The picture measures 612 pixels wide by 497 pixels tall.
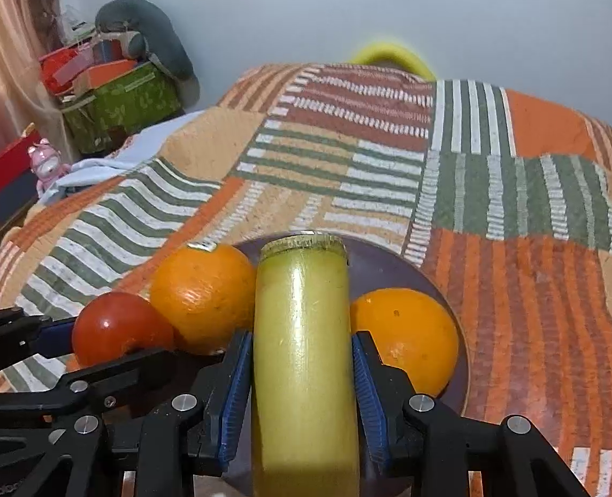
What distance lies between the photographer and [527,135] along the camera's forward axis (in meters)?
0.31

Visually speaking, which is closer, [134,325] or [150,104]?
[134,325]

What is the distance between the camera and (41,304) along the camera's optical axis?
0.22 m

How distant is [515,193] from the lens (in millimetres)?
277

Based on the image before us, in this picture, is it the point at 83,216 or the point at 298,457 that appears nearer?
the point at 298,457

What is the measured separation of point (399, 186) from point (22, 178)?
102.0cm

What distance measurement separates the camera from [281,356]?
10.2cm

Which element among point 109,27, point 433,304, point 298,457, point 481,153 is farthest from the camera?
point 109,27

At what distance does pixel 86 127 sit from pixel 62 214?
124.6 centimetres

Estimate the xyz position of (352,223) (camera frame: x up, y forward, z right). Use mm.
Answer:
(22, 284, 40)

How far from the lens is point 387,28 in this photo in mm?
940

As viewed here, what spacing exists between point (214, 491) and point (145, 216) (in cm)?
26.3

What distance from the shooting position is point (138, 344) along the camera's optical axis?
4.94 inches

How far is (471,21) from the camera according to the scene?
797 mm

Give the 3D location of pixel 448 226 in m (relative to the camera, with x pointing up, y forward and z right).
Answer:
(0.021, 0.275, 0.127)

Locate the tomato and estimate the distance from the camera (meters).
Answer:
(116, 328), 0.121 meters

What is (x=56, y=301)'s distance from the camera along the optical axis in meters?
0.22

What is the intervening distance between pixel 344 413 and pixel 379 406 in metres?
0.02
